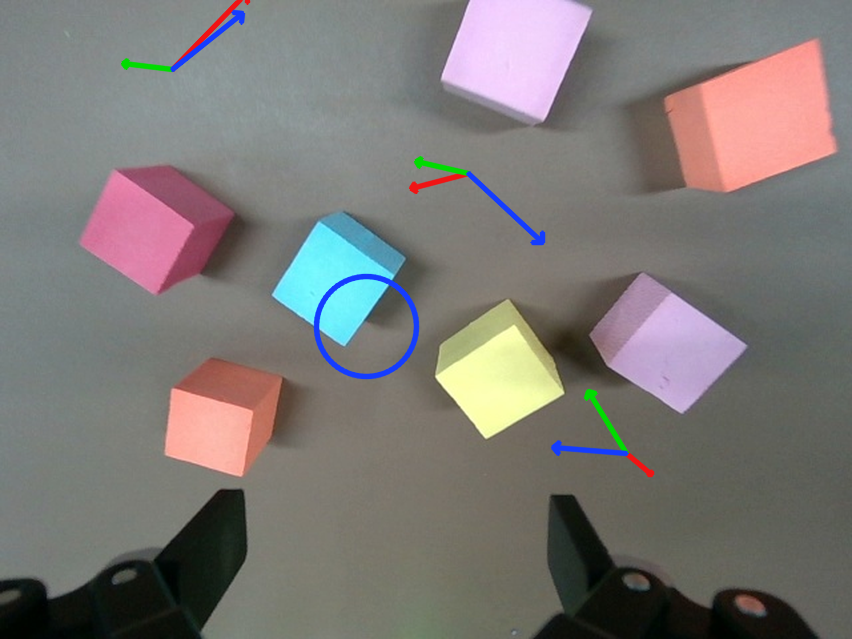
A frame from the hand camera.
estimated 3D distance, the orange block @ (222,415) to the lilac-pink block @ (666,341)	30.8 cm
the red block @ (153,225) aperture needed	8.2 cm
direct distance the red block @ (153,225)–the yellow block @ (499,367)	24.2 cm
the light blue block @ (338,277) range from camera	33.1 cm
